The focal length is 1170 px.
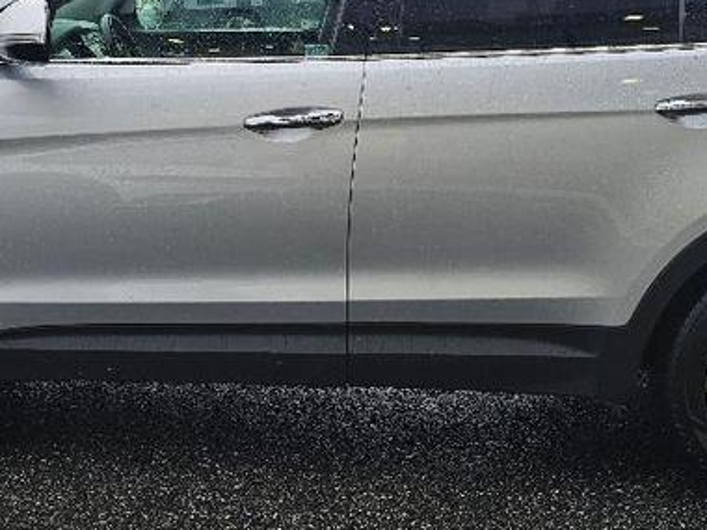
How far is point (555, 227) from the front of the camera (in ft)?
10.7

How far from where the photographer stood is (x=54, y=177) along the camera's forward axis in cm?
321

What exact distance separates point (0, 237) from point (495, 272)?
138 centimetres

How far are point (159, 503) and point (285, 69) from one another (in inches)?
50.6

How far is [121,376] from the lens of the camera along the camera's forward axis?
3.40m

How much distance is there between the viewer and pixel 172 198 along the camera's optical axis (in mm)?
3206

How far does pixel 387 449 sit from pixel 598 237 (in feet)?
3.44

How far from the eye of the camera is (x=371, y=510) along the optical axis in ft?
11.2

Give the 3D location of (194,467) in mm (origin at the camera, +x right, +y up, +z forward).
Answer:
(-488, -611, 3633)

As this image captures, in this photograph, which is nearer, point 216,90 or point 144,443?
point 216,90

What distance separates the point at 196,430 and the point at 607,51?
1.81m

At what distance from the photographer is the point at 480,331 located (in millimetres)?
3335

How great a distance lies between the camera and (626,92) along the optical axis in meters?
3.19

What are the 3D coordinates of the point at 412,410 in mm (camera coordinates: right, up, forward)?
(202, -500, 4184)

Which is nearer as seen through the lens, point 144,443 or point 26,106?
point 26,106

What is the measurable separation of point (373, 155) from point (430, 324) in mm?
510

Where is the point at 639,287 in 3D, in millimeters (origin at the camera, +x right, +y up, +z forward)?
(791, -56, 3309)

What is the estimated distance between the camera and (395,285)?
10.8 feet

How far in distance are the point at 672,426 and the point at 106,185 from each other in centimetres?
176

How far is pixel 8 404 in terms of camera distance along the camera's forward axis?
159 inches
